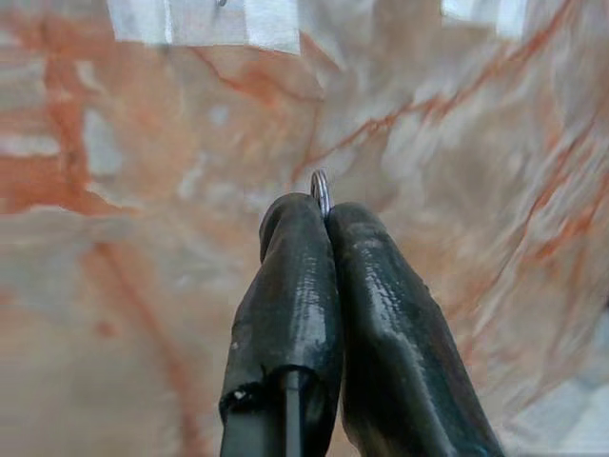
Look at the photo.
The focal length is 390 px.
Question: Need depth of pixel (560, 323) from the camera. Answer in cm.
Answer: Roughly 59.9 cm.

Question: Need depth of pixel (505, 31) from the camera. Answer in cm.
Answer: Somewhere near 29.5 cm.

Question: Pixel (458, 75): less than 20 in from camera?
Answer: yes

